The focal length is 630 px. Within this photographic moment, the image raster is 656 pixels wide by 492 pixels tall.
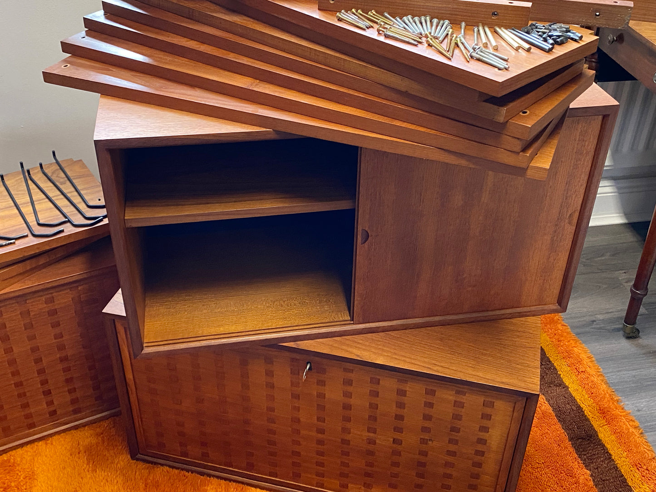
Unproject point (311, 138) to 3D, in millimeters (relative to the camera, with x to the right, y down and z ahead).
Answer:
(-30, -190, 1106)

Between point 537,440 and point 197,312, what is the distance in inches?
30.7

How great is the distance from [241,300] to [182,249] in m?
0.19

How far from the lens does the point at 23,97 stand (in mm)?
1437

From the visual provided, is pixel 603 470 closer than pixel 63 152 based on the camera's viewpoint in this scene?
Yes

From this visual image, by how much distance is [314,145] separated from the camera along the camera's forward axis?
1072 millimetres

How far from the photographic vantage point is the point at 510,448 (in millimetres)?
1045

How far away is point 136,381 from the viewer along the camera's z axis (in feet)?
3.80

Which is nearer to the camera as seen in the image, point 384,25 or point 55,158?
point 384,25

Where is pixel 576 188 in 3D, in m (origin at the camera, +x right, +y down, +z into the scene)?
(0.37, -0.09, 0.93)

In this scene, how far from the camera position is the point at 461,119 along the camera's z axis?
2.51 ft

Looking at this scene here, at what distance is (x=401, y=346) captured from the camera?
3.37 feet

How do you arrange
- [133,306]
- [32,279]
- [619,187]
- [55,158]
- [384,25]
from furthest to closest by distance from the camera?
1. [619,187]
2. [55,158]
3. [32,279]
4. [133,306]
5. [384,25]

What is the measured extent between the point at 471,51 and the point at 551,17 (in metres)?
0.22

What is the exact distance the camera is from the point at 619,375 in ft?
4.87

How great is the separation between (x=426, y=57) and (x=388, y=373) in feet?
1.72

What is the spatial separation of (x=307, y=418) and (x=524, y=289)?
0.44 metres

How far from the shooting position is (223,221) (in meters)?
1.26

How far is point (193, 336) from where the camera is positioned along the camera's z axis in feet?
3.32

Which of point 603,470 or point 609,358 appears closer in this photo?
point 603,470

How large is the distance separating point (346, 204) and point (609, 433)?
2.80 ft

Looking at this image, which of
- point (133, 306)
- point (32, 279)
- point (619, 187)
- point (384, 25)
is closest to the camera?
point (384, 25)

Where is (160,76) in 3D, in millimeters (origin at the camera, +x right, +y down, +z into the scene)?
(-232, -236, 872)
